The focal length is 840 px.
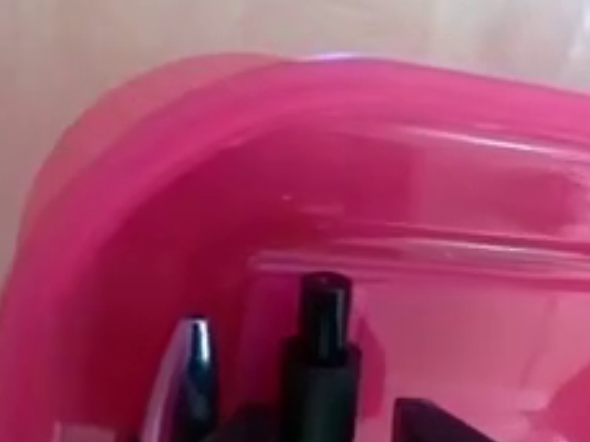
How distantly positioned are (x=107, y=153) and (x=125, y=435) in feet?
0.119

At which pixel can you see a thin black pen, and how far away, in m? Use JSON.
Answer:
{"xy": [316, 339], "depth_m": 0.101}

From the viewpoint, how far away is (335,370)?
0.100m

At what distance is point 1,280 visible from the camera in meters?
0.097

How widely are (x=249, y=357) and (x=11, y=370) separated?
0.030m

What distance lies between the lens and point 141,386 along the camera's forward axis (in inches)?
4.11

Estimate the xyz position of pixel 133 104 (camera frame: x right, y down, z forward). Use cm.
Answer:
(-1.9, -1.3, 9.7)

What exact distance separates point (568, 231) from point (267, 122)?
0.156 ft

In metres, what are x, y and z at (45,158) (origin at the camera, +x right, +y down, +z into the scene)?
(-0.029, -0.007, 0.095)

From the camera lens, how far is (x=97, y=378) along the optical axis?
102 mm

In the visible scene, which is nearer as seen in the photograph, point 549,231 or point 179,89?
point 179,89

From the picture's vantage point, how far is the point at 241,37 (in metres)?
0.099

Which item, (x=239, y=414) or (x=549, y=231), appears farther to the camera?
(x=549, y=231)

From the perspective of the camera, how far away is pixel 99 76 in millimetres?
95

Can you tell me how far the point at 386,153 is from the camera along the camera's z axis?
0.109 m

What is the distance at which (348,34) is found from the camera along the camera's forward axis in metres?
0.104

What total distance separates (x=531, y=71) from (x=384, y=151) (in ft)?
0.077

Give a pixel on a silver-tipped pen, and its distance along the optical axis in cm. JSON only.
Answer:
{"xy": [182, 373], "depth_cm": 10.0}
